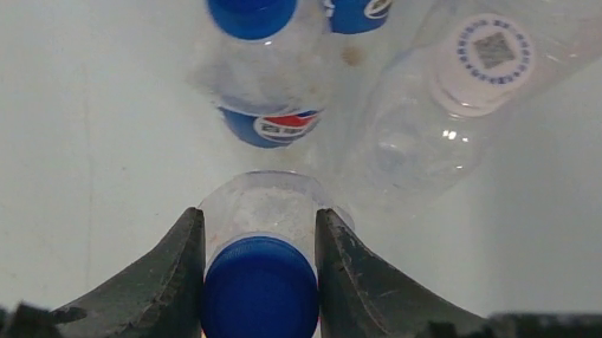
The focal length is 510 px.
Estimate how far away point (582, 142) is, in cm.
37.6
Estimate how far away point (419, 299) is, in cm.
8.2
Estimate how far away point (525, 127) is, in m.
0.379
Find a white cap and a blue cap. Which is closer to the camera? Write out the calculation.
White cap: pixel (484, 58), depth ≈ 16.7 cm
Blue cap: pixel (261, 294), depth ≈ 11.1 cm
Depths: 11.1 < 16.7
Closer: blue cap
